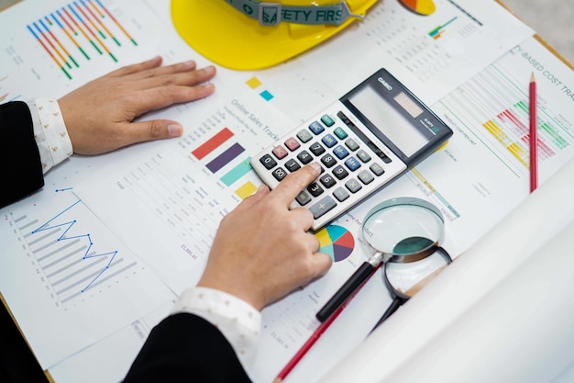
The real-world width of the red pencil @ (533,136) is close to 0.7 centimeters.
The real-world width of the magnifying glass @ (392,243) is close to 6.5 centimeters.
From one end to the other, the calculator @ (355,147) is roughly 18.3 centimeters.
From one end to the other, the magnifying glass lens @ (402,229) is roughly 7.9 centimeters.
